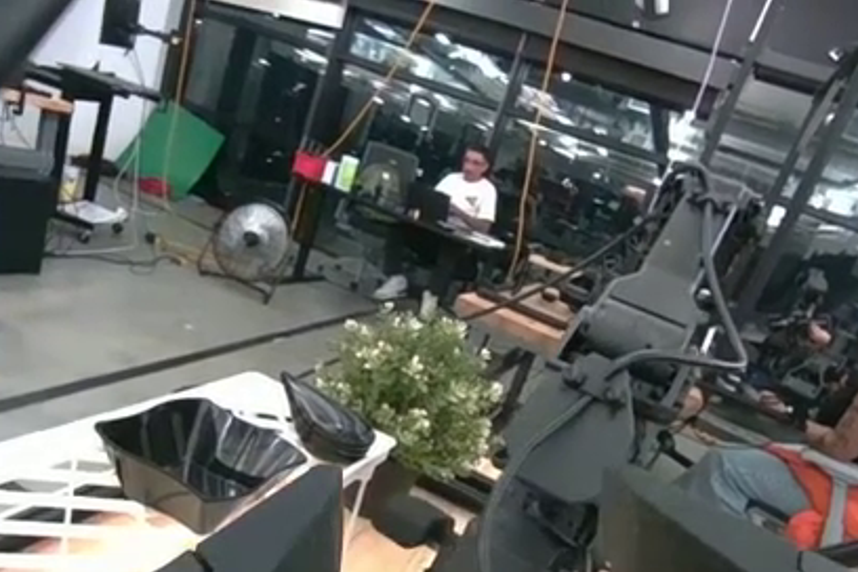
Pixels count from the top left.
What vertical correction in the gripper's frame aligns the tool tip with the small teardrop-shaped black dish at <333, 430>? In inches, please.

down by 5.1 in

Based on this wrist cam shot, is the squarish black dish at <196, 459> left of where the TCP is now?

yes

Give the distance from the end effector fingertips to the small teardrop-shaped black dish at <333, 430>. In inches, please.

13.9 in

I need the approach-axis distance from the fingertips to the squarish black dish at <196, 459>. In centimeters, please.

24.5 cm

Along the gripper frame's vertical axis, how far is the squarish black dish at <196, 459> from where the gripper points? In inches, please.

down by 4.5 in

